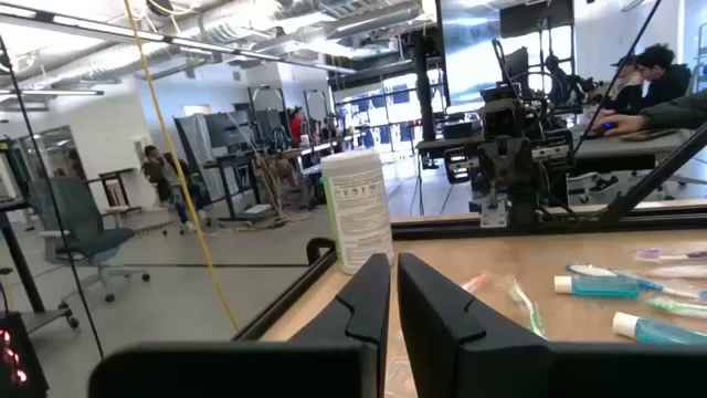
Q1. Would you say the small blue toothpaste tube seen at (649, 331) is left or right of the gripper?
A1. With the gripper as reference, the small blue toothpaste tube seen at (649, 331) sits to the right.

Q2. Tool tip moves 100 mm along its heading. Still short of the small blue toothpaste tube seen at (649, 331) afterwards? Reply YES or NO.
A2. YES

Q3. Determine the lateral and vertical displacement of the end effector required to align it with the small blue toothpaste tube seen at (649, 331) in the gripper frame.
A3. To line the gripper up with the small blue toothpaste tube seen at (649, 331) in its own frame, it should move 283 mm right and 187 mm down.

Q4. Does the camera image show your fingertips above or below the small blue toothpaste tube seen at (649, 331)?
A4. The fingertips appear above the small blue toothpaste tube seen at (649, 331) in the camera image.

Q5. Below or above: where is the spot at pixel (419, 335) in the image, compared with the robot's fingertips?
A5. In the image, the spot at pixel (419, 335) is below the robot's fingertips.

